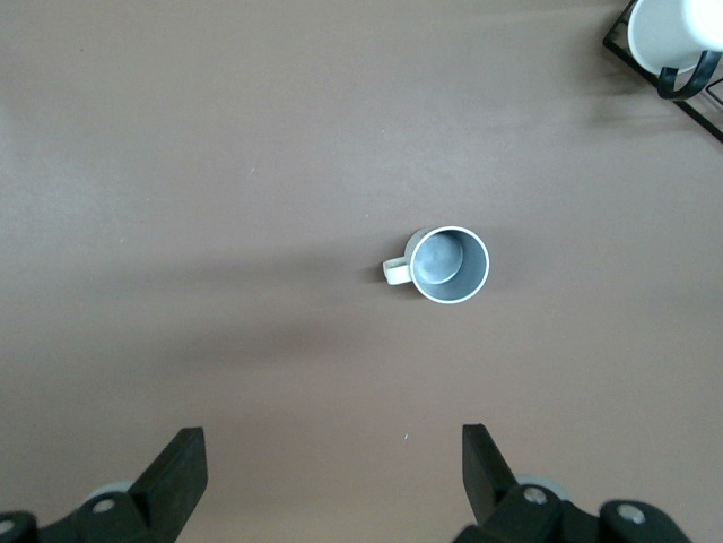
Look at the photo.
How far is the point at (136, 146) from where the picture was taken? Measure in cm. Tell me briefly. About 52.6 centimeters.
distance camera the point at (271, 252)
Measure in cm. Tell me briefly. Roughly 54.8 centimeters from the viewpoint.
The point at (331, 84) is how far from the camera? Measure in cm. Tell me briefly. 51.8 centimeters, roughly.
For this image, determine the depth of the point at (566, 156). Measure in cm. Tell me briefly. About 53.5 centimeters.
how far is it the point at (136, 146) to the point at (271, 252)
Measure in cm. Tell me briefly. Best guess: 20.6 centimeters.
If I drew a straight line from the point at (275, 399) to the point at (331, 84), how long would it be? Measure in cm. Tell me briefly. Approximately 40.4 centimeters.
